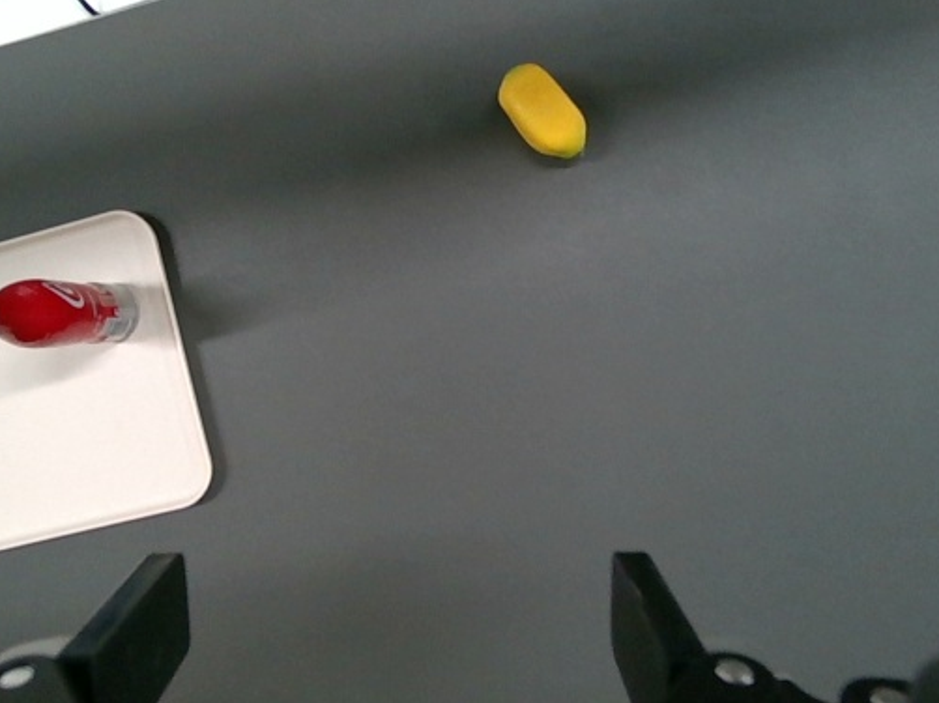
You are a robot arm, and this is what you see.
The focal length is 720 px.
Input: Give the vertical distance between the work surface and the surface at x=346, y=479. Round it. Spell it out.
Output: zero inches
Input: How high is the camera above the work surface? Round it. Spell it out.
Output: twenty-four inches
